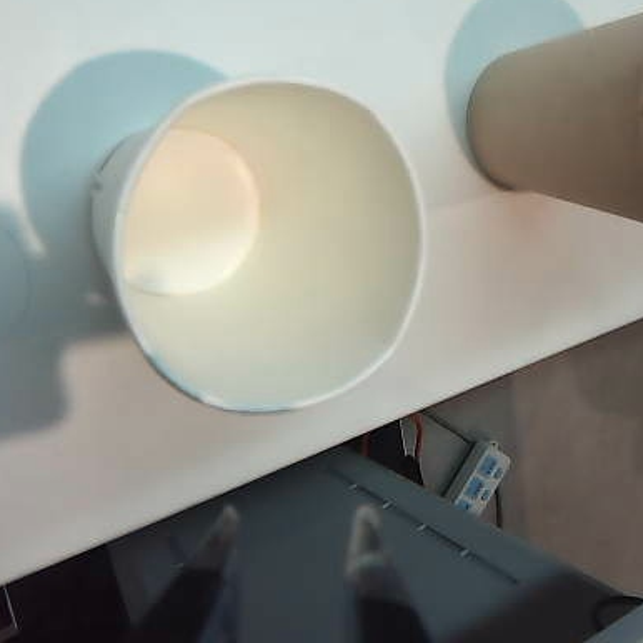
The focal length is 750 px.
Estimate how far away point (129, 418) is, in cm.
24.0
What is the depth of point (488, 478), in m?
1.283
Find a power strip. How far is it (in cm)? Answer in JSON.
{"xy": [483, 468], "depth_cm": 127.6}
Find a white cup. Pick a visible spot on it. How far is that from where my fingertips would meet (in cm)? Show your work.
Where the fingertips would meet: pixel (296, 548), depth ~ 9.5 cm
White cup: pixel (259, 219), depth ~ 25.2 cm
Forward = object depth - fingertip depth = 25.2 - 9.5 = 15.7 cm
Right of the fingertips ~ -2.8 cm
Down from the fingertips ~ -4.7 cm
Distance = sqrt(forward**2 + right**2 + down**2) = sqrt(15.7**2 + (-2.8)**2 + (-4.7)**2) = 16.6 cm
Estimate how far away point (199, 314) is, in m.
0.229
